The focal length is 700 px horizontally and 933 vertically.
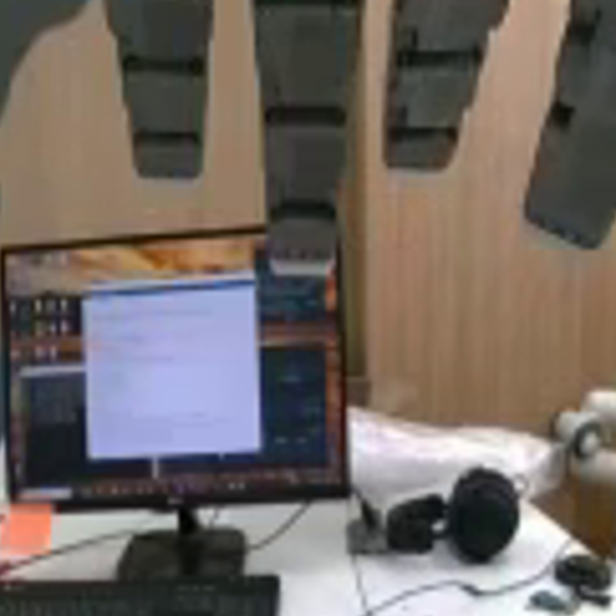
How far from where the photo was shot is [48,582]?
1.005 meters

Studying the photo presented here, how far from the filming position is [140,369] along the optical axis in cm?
107.7

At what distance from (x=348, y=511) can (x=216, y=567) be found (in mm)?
320

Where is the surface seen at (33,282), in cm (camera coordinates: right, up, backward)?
(-43.5, 3.0, -108.4)

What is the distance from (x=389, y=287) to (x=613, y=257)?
3.015 feet

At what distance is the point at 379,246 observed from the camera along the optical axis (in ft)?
8.806

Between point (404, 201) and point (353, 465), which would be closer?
point (353, 465)

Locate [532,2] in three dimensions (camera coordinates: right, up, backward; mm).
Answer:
(830, 850, -2761)

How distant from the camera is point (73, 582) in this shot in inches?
39.42

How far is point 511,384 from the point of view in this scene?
110.37 inches

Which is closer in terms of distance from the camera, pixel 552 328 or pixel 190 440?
pixel 190 440

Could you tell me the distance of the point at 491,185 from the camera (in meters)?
2.758

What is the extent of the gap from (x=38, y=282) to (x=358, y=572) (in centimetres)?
60.5

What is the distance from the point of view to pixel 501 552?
105.1 centimetres

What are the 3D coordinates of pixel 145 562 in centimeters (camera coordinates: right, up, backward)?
(-25.6, -30.2, -106.0)

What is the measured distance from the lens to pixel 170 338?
1080 millimetres

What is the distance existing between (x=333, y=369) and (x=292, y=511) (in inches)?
10.88

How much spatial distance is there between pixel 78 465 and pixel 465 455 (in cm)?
63.8

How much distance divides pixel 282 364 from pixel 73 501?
0.368 metres

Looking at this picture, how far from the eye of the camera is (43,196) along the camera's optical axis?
2.722 metres

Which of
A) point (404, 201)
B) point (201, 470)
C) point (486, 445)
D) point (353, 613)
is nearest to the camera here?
point (353, 613)

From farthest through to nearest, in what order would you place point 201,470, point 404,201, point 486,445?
1. point 404,201
2. point 486,445
3. point 201,470

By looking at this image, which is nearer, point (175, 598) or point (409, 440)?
point (175, 598)
